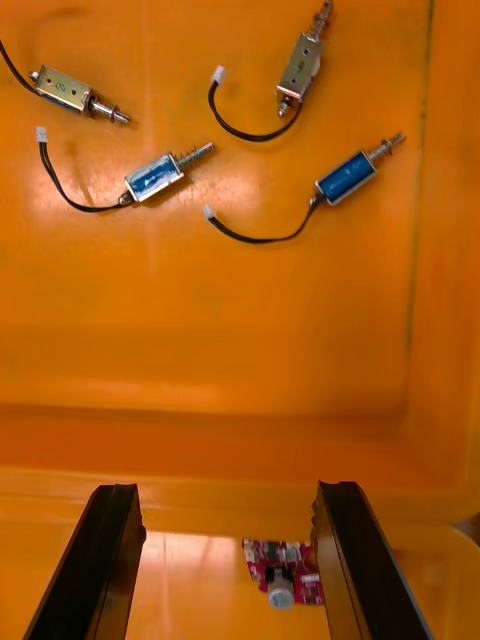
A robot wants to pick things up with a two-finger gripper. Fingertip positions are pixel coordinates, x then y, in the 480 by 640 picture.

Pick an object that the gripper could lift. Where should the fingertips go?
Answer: [[158, 140], [190, 200]]

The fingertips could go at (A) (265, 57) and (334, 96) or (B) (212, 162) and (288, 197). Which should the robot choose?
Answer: A

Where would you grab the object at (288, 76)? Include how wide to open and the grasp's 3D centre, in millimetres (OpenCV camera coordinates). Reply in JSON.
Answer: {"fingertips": [[258, 83], [319, 124]], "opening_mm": 40, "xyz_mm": [32, -112, 212]}

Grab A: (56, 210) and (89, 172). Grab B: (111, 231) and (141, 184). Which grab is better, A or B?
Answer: A

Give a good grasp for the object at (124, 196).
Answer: [[44, 222], [97, 155]]

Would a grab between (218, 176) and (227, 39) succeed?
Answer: Yes

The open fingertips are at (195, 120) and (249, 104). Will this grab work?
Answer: Yes

